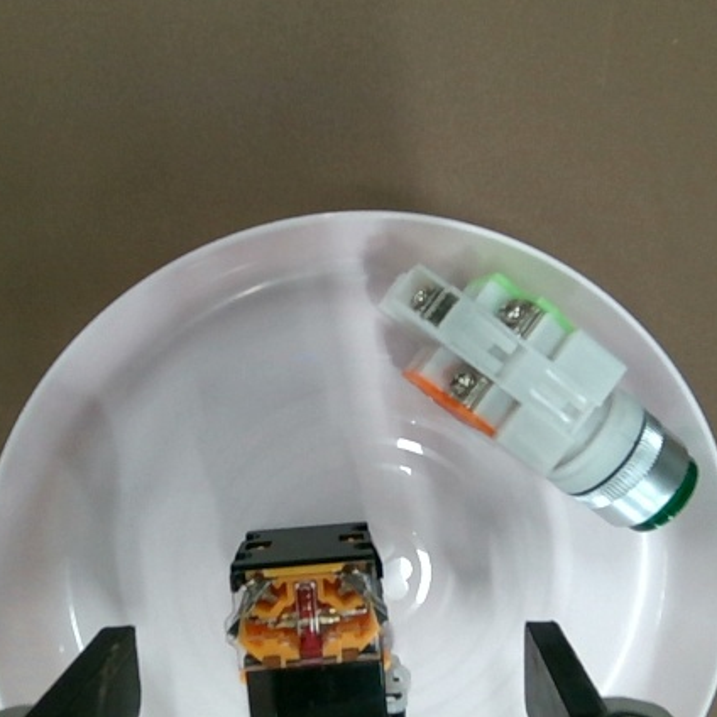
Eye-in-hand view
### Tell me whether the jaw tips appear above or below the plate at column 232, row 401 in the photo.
Below

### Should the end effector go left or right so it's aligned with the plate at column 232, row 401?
Left

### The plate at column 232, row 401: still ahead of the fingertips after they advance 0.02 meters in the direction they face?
No

